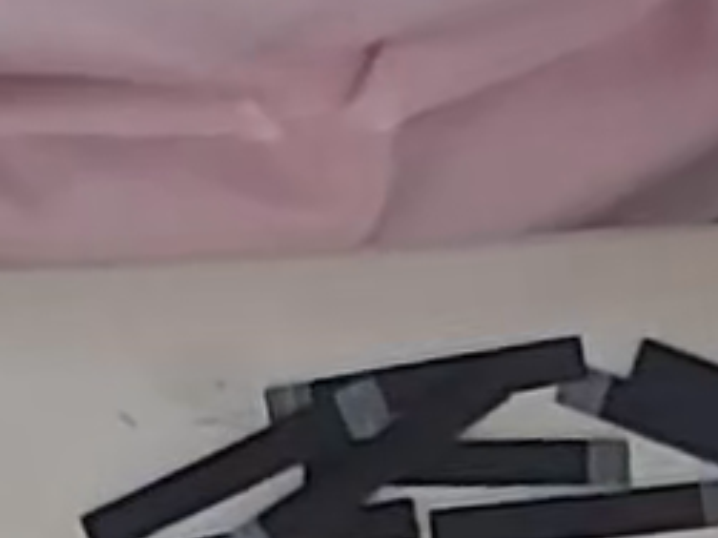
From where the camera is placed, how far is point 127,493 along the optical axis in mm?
369

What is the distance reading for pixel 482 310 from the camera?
37.9 cm

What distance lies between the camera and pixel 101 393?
1.230 feet

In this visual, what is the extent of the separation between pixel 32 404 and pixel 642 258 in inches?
4.78

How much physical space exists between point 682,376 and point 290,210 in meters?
0.107

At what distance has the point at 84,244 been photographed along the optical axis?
1.498ft

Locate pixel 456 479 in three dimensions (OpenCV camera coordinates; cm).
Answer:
(1.8, 4.0, 36.9)

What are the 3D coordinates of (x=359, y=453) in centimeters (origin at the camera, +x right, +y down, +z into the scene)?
(0.0, 3.5, 36.9)

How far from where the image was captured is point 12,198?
45.2 centimetres

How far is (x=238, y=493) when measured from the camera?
1.202ft

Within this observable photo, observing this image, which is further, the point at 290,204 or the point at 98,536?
the point at 290,204

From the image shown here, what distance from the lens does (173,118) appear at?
0.428m

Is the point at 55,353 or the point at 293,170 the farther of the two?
the point at 293,170

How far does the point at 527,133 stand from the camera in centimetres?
46.8

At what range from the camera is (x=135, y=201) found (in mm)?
447

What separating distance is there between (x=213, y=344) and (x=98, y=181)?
0.082 m

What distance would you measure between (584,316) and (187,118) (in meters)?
0.104

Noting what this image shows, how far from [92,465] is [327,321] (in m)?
0.052

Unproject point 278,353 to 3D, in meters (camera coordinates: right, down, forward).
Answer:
(-0.015, 0.016, 0.377)
